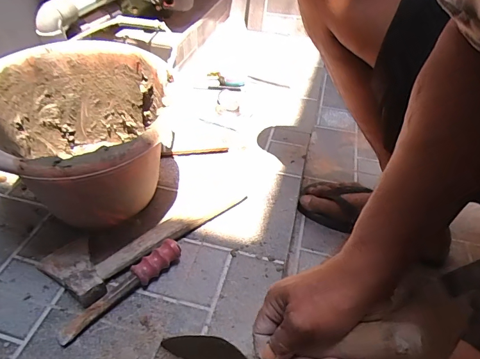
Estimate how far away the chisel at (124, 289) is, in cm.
48.2
